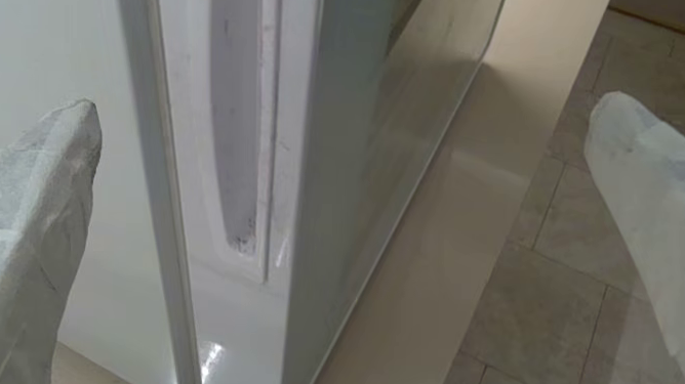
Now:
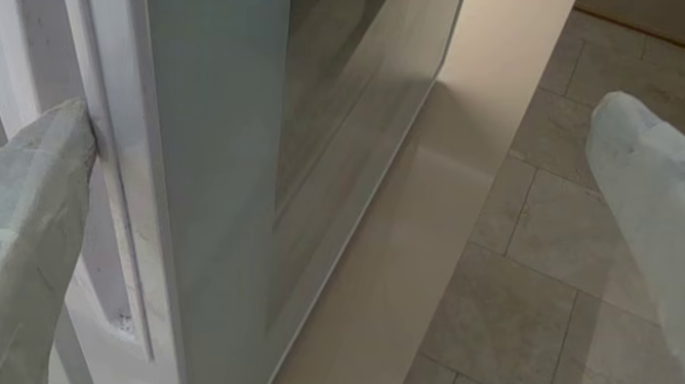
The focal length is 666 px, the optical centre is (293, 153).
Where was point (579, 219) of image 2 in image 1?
[608, 215]
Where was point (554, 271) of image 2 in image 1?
[582, 266]
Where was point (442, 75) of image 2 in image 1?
[488, 58]
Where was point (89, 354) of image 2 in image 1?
[199, 283]
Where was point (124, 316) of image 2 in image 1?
[241, 240]
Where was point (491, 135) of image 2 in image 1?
[535, 123]
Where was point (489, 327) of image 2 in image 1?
[518, 320]
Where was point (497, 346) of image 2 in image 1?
[526, 339]
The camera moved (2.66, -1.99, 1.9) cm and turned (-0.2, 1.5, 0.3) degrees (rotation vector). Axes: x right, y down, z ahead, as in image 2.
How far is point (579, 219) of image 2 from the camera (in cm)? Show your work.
Match in image 1: (608, 215)
Lens distortion: small
Corrected for the turn = (608, 215) rotated by (0.2, -1.5, -0.3) degrees = (587, 210)
Disparity in y = 210 − 219 = -9 px, too small to triangulate
Depth by eye ≈ 164.5 cm
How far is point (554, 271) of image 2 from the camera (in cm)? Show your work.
Match in image 1: (582, 266)
Lens distortion: small
Corrected for the turn = (582, 266) rotated by (0.2, -1.5, -0.3) degrees = (562, 261)
Disparity in y = 261 − 271 = -10 px
Pixels from centre = 261 − 153 = 108 px
Depth = (focal length × move down − pixels from centre × move ahead) ÷ disparity = (666 × (-1.99) − 108 × 1.9) ÷ (-10) = (-1325.34 − 205.2) ÷ (-10) = -1530.54 ÷ (-10) = 153.1 cm
